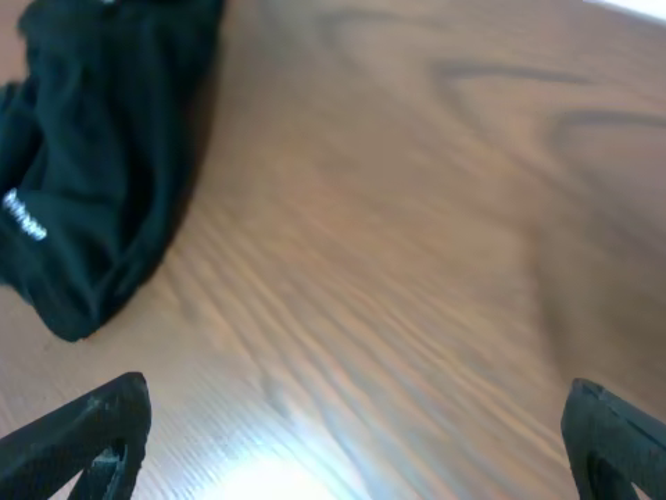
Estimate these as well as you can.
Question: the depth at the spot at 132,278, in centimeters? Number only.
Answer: 33.1

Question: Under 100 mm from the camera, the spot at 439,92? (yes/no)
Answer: no

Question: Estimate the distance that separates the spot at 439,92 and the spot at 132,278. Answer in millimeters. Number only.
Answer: 256

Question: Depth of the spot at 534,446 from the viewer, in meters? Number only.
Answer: 0.223

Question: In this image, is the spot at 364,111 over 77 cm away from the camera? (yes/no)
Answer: no

